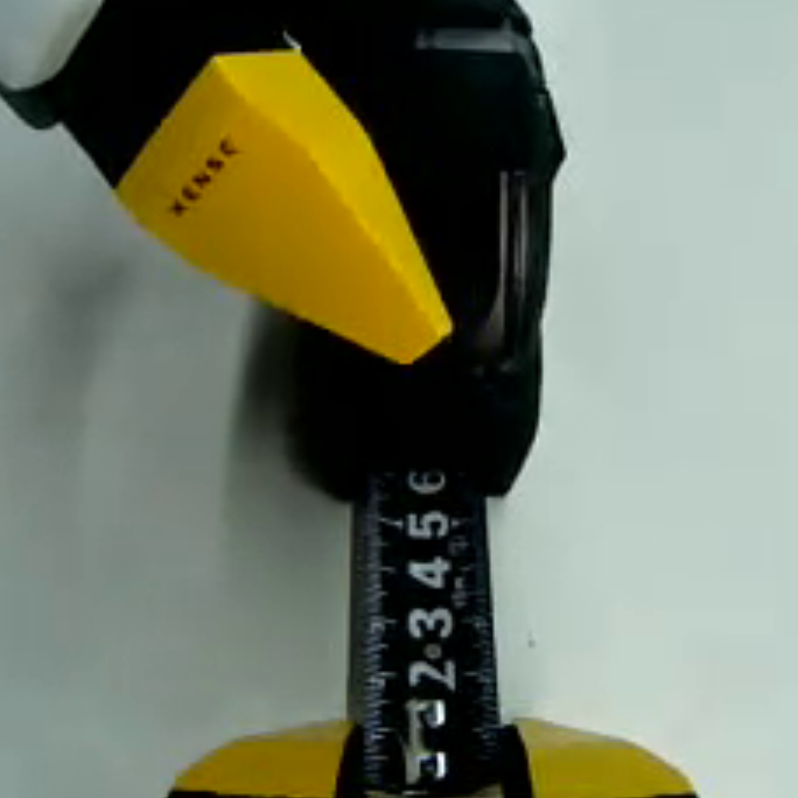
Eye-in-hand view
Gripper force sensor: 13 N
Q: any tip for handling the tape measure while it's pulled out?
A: Keep hold so it doesn't snap back
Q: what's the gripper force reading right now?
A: 13 N
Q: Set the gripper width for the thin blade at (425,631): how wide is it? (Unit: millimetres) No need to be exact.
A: 23
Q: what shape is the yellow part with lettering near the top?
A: It's an angular wedge that tapers to a blunt tip.
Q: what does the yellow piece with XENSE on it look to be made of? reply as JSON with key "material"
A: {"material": "plastic"}
